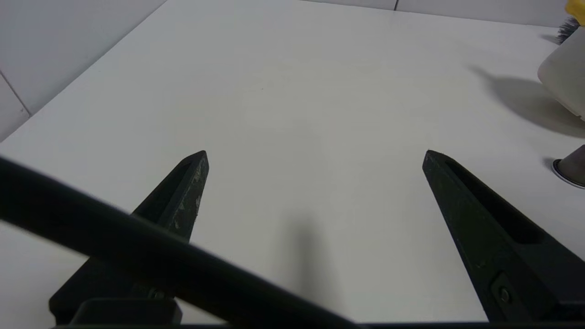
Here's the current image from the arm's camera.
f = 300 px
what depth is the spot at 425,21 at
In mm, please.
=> 514 mm or so.
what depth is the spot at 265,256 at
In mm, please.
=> 192 mm or so.
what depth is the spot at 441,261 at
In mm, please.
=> 196 mm or so.
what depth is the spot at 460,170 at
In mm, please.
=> 102 mm or so.
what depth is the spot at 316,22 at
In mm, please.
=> 475 mm or so.
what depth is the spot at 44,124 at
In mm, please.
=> 261 mm or so.
